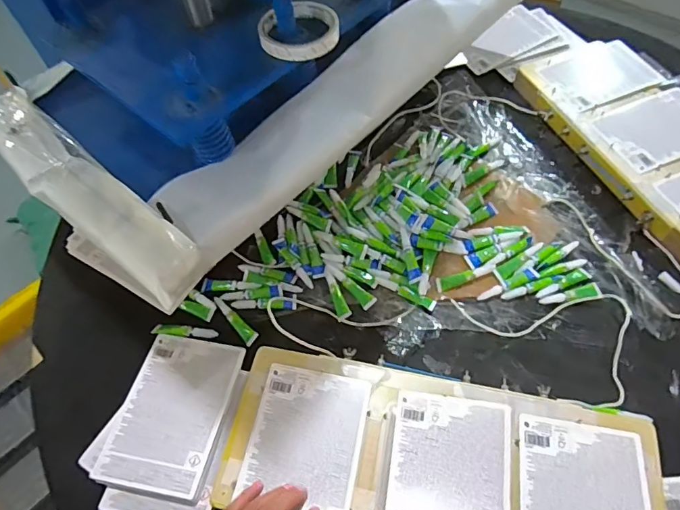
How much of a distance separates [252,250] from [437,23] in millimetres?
398

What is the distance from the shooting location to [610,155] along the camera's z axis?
66.2cm

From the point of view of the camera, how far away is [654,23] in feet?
6.653

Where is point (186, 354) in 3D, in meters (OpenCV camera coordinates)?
(-0.188, 0.122, 0.575)

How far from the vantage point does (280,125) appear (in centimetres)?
53.4

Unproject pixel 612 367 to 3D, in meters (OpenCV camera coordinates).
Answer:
(0.316, 0.130, 0.543)

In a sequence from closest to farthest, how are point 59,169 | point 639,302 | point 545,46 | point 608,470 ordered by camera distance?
point 608,470 < point 59,169 < point 639,302 < point 545,46

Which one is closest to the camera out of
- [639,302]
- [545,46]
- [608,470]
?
[608,470]

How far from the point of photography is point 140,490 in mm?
485

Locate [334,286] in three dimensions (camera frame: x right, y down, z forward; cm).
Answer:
(-0.8, 4.0, 60.7)

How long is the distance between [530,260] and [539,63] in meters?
0.380

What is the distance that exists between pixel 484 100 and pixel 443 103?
2.87 inches

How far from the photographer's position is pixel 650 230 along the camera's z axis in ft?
2.040

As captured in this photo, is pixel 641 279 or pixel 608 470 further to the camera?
pixel 641 279

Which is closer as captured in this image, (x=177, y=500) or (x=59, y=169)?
(x=177, y=500)

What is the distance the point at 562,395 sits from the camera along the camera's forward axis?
1.751ft

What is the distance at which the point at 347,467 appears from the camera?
472 millimetres

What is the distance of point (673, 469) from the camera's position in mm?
490

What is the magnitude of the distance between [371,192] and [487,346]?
0.260 meters

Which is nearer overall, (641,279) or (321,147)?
(321,147)

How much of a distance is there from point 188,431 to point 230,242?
21.2cm

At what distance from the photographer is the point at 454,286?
60.0 centimetres

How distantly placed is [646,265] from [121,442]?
672mm
